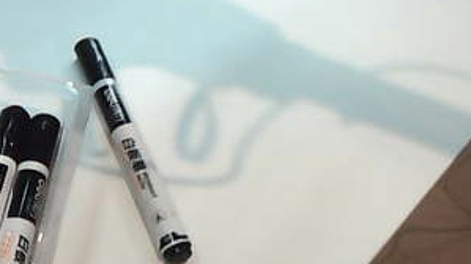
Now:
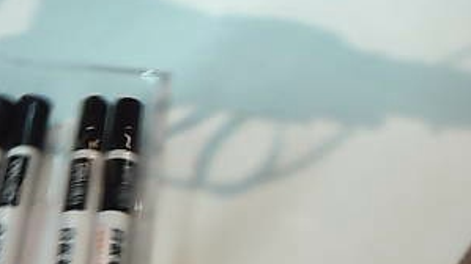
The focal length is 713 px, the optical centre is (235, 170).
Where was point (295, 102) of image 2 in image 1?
[207, 125]
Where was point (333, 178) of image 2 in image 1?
[235, 199]
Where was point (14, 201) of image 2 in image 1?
out of view
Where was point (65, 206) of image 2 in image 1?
out of view
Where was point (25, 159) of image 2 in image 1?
out of view
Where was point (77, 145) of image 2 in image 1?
out of view
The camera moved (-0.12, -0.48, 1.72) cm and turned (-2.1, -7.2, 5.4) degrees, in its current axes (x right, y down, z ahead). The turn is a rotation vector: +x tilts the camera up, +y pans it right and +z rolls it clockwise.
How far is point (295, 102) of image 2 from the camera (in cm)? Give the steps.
Match in image 1: (207, 125)
Lens distortion: small
With the camera's turn undone = (207, 125) rotated by (2.1, 7.2, -5.4) degrees = (291, 97)
Disparity in y = 97 - 102 = -5 px, too small to triangulate
Estimated depth ≈ 40.3 cm
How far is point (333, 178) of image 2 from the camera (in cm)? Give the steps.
Match in image 1: (235, 199)
Lens distortion: small
With the camera's turn undone = (235, 199) rotated by (2.1, 7.2, -5.4) degrees = (326, 169)
Disparity in y = 169 - 178 = -9 px, too small to triangulate
Estimated depth ≈ 37.6 cm
